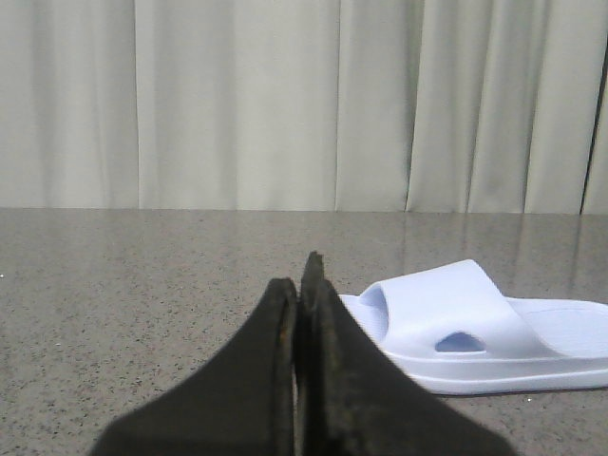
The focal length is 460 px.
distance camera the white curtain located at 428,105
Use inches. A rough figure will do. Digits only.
28
